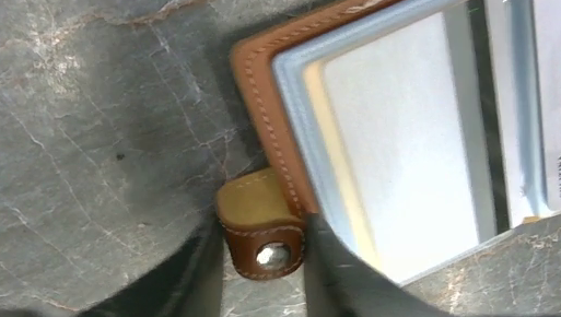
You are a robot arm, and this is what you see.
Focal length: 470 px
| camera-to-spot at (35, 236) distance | 0.14 m. |
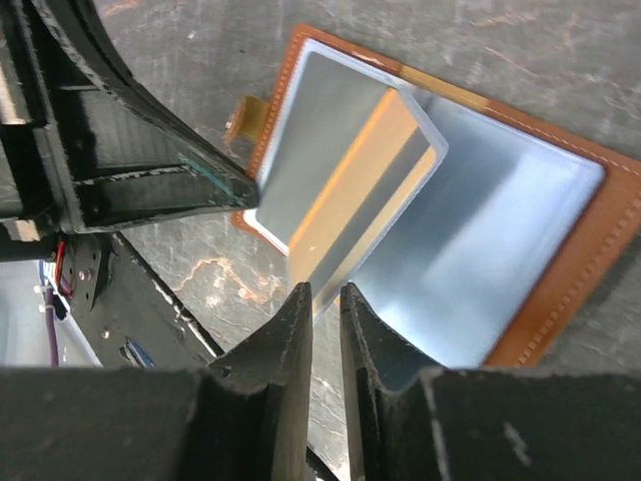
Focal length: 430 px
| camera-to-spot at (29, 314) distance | 0.52 m. |
